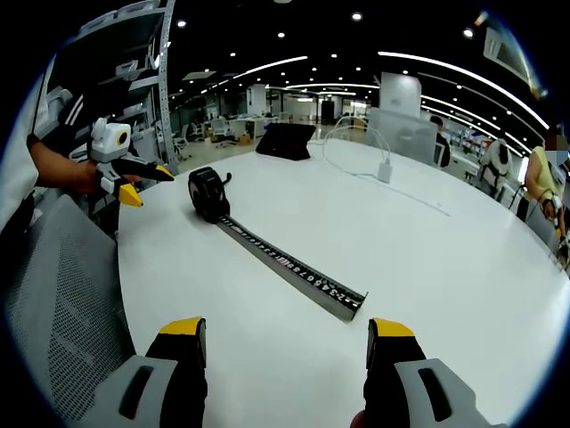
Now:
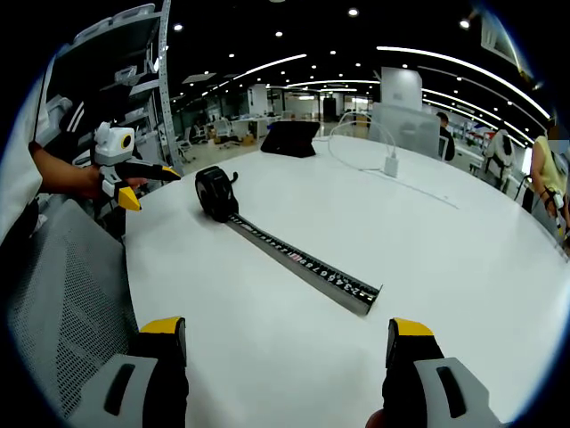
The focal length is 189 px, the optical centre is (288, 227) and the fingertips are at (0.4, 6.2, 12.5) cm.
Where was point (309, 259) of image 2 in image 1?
[296, 263]
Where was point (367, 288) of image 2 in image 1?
[353, 294]
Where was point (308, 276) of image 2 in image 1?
[295, 281]
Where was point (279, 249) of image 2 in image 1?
[267, 252]
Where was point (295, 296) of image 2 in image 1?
[281, 299]
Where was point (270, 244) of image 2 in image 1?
[259, 247]
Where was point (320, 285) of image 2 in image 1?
[306, 290]
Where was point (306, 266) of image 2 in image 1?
[294, 270]
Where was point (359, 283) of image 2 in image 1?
[345, 289]
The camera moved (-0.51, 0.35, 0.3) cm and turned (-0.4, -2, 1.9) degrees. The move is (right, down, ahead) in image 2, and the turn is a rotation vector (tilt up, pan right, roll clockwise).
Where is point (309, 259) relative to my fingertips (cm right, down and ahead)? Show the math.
Match in image 1: (296, 263)
Lens distortion: small
With the camera's turn undone = (296, 263) rotated by (0.4, 2, -1.9) degrees = (304, 261)
Shift in x = 304 − 309 = -5 px, too small to triangulate
Estimated depth ≈ 21.2 cm
Right of the camera = (x − centre x) × depth / focal length = (309 − 288) × 21.2 / 189 = 2.4 cm
Down from the camera = (y − centre y) × depth / focal length = (259 − 227) × 21.2 / 189 = 3.6 cm
From the fingertips = (right, down, depth) − fingertips = (2.4, 3.6, 21.2) − (0.4, 6.2, 12.5) = (2.0, -2.6, 8.7) cm
Between the fingers? no
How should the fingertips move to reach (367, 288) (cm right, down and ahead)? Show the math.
Match in image 1: (353, 294)
Lens distortion: small
With the camera's turn undone = (353, 294) rotated by (0.4, 2, -1.9) degrees = (363, 291)
Shift in x = 363 − 367 = -4 px, too small to triangulate
Estimated depth ≈ 16.7 cm
Right of the camera ≈ 7.8 cm
Down from the camera ≈ 6.0 cm
From the fingertips = (right, down, depth) − fingertips = (7.8, 6.0, 16.7) − (0.4, 6.2, 12.5) = (7.4, -0.2, 4.2) cm
Between the fingers? no
